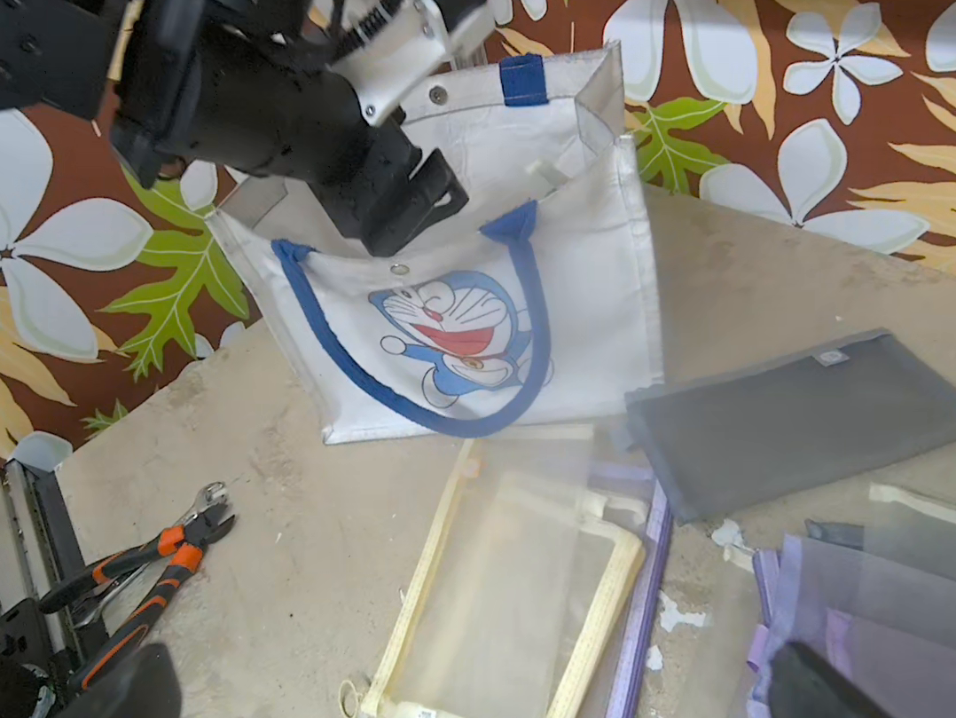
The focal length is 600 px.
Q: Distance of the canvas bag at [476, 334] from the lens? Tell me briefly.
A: Close to 46.8 centimetres.
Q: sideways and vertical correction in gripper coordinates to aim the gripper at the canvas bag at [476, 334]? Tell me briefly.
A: It's 0.2 centimetres to the right and 11.8 centimetres down.
